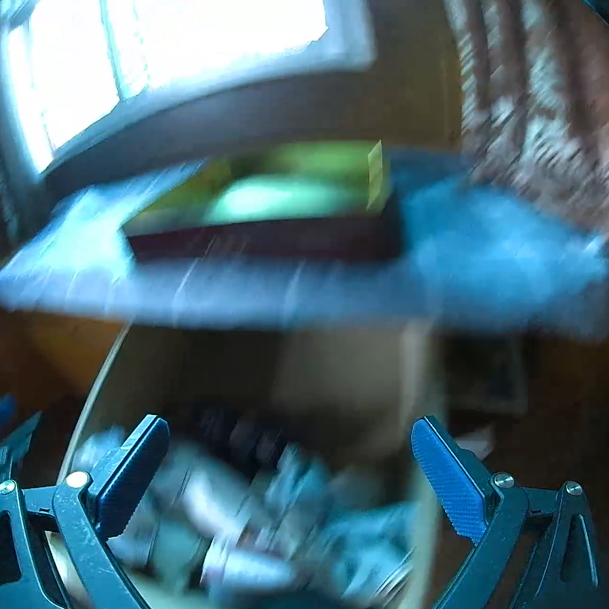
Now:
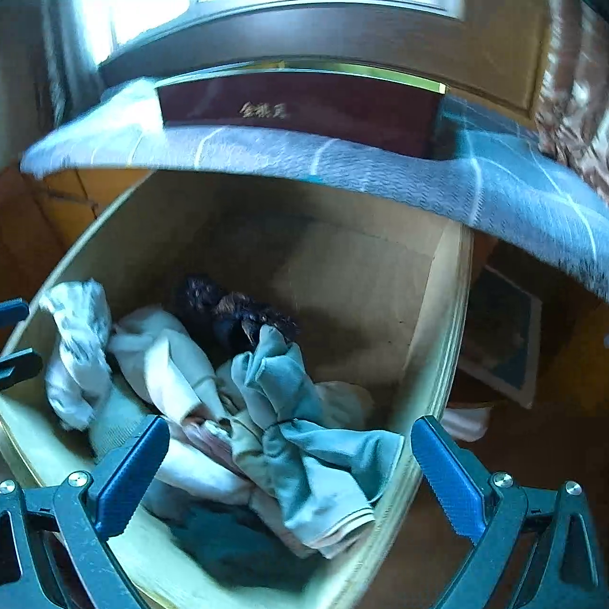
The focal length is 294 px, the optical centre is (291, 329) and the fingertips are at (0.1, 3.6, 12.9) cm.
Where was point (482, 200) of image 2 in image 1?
[444, 298]
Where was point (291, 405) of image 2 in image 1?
[327, 505]
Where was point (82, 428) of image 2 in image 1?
[145, 562]
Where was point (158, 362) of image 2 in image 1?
[203, 492]
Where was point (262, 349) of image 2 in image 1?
[291, 468]
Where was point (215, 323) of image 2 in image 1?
[236, 443]
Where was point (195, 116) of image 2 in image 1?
[164, 254]
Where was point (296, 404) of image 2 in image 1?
[330, 503]
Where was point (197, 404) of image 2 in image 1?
[247, 520]
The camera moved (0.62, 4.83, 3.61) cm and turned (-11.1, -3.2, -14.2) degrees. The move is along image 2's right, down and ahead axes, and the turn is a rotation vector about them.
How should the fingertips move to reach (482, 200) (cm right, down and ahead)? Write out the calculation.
Match in image 1: (444, 298)
Lens distortion: too large to triangulate
Depth by eye: about 13.7 cm
Right of the camera: about 11.5 cm
Down from the camera: about -7.8 cm
Offset = (right, down, depth) - fingertips = (11.5, -7.8, 13.7) - (0.1, 3.6, 12.9) = (11.4, -11.4, 0.8) cm
Would closing now pinch that exact spot? no
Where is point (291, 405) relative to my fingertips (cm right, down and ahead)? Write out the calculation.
Match in image 1: (327, 505)
Lens distortion: too large to triangulate
Depth by eye: about 14.1 cm
Right of the camera = (x - centre x) * depth / focal length = (291 - 291) * 14.1 / 294 = 0.0 cm
Down from the camera = (y - centre y) * depth / focal length = (405 - 329) * 14.1 / 294 = 3.6 cm
Offset = (right, down, depth) - fingertips = (0.0, 3.6, 14.1) - (0.1, 3.6, 12.9) = (-0.1, 0.0, 1.2) cm
Would closing now pinch that exact spot? maybe
